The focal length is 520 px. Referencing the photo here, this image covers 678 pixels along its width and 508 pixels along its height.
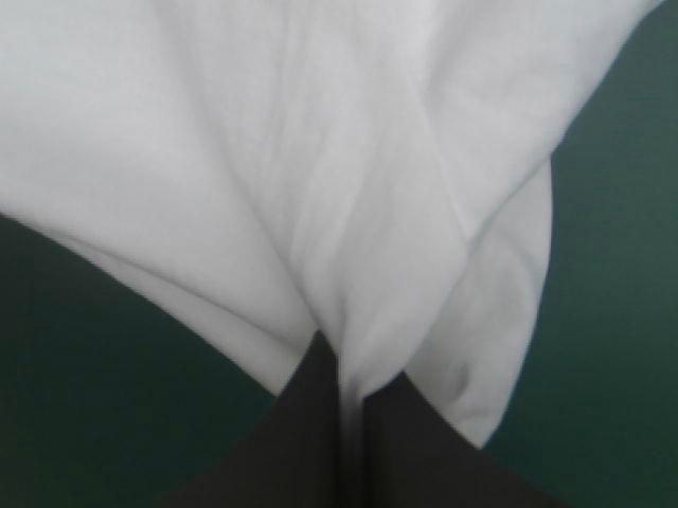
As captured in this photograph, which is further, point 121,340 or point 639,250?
point 121,340

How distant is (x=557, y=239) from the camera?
0.184 metres

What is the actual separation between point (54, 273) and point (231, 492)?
19.7 centimetres

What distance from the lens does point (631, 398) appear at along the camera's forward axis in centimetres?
19.1

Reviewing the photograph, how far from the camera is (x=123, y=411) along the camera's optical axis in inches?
9.22

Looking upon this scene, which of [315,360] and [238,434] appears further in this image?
[238,434]

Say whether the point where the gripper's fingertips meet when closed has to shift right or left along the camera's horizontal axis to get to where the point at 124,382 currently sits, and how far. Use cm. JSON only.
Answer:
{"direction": "left", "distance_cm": 9.5}

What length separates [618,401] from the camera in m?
0.192

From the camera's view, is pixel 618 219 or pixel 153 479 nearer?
pixel 618 219

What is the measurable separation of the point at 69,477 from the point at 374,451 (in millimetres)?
234

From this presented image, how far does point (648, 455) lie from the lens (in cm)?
19.4

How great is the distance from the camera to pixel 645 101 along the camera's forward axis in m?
0.170

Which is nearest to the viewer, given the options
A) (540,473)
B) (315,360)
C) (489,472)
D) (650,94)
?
(489,472)

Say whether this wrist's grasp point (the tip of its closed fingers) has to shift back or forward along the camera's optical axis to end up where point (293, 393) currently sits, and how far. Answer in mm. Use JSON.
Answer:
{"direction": "back", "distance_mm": 33}

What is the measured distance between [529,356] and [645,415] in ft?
0.150

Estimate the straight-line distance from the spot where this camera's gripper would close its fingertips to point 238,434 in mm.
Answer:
124

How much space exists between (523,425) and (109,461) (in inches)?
7.17

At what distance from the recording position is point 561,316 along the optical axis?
18.9 cm

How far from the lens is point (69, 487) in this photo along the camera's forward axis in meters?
0.247

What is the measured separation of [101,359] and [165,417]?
0.125 ft

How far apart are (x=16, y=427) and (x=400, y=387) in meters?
0.235

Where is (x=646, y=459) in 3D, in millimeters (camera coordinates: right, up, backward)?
(114, -85, -194)

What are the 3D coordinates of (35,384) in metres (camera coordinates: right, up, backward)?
(-0.138, -0.071, -0.241)

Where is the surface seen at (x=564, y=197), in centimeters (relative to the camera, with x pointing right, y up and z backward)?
(7.8, 1.1, -18.1)

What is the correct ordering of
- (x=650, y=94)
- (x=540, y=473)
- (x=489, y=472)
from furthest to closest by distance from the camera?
(x=540, y=473), (x=650, y=94), (x=489, y=472)

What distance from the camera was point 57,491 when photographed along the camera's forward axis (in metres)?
0.249

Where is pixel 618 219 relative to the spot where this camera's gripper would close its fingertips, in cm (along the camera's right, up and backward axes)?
(9.3, 3.5, -5.6)
